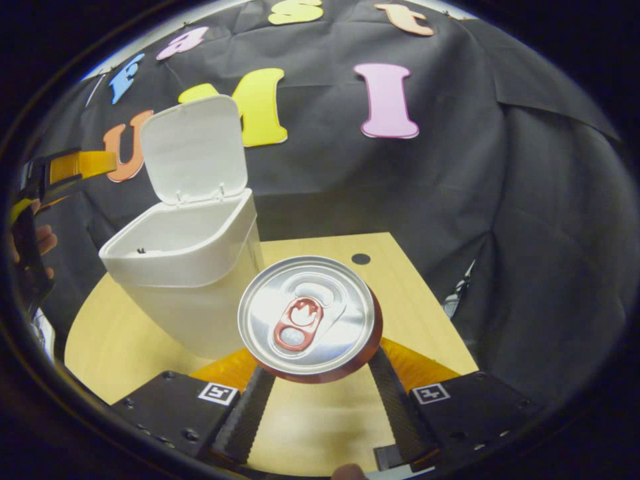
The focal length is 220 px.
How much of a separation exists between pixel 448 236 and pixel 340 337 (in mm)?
726

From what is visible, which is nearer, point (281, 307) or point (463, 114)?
point (281, 307)

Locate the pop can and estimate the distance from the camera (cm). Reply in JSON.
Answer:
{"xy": [305, 316], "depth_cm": 8.7}

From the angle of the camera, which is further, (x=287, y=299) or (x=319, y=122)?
(x=319, y=122)

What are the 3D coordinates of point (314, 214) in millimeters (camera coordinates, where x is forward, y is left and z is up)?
(659, 18, 91)

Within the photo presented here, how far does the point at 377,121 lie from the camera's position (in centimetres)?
48.3

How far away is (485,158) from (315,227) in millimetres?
638

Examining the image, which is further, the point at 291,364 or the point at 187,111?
the point at 187,111

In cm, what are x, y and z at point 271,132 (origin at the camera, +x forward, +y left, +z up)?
(51.6, 13.7, 34.4)

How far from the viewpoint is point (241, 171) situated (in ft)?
1.003

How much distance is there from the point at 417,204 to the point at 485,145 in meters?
0.352

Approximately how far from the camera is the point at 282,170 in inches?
22.59

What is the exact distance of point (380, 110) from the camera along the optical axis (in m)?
0.465

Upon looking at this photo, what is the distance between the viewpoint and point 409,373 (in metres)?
0.077

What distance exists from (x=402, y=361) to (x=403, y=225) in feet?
2.151

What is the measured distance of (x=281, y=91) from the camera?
1.489 feet

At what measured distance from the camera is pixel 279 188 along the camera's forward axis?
1.965 feet

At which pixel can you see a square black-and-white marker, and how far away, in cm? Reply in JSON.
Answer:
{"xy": [218, 393], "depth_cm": 5.5}

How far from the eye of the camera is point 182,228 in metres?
0.335
